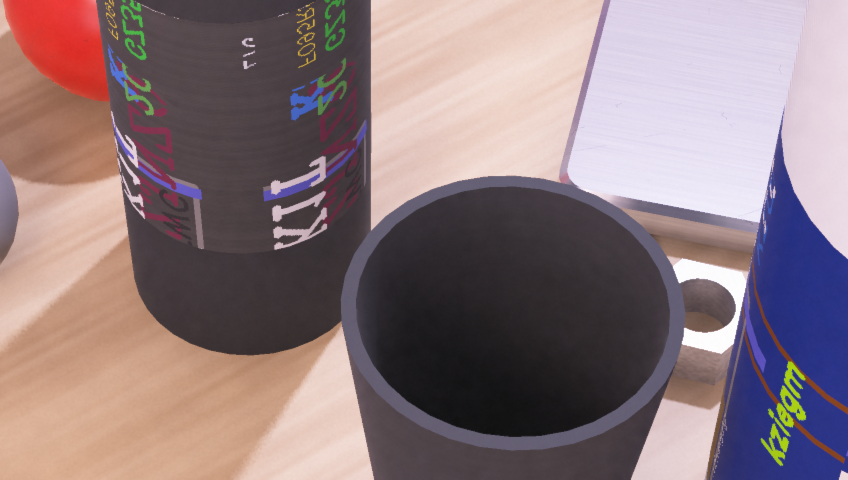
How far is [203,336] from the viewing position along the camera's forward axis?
0.54 m

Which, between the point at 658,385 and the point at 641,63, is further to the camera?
the point at 641,63

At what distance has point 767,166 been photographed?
564 mm

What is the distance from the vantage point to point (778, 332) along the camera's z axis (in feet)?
1.31

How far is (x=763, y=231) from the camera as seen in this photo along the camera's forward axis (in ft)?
1.32

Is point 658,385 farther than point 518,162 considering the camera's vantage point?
No

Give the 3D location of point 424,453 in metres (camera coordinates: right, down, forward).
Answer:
(0.000, 0.041, 0.425)

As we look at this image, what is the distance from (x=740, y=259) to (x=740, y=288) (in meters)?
0.02

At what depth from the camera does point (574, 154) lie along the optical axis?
56.6 centimetres

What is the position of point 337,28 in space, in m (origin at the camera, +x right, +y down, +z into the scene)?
(-0.018, -0.045, 0.466)

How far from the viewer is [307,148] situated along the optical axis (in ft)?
1.59

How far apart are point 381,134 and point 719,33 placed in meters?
0.10

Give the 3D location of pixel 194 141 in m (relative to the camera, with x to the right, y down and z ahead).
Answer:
(-0.050, -0.021, 0.479)

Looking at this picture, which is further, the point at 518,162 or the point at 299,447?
the point at 518,162

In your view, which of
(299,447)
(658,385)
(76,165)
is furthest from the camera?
(76,165)

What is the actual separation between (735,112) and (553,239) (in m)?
0.13

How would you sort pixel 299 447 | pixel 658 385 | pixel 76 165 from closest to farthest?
pixel 658 385, pixel 299 447, pixel 76 165

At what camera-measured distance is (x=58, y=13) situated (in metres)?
0.55

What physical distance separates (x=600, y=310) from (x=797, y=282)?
0.09 meters

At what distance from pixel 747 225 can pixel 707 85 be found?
47 mm

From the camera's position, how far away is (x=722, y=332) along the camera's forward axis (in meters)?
0.53

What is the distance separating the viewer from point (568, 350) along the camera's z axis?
0.48 meters
